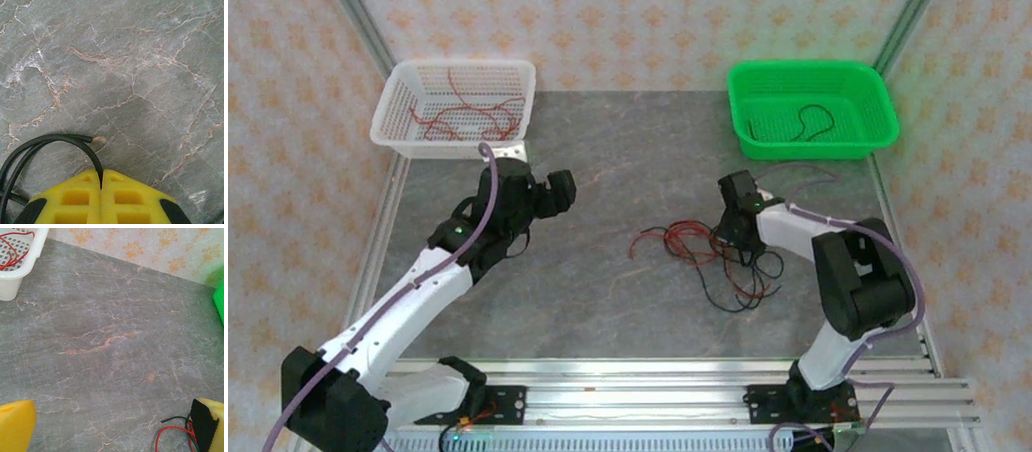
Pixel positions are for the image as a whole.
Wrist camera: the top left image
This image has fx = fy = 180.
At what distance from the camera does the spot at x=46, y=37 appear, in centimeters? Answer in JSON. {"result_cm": 9.2}
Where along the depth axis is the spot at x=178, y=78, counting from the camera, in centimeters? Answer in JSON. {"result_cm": 9.1}
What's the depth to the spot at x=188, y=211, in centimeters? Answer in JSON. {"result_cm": 9.4}
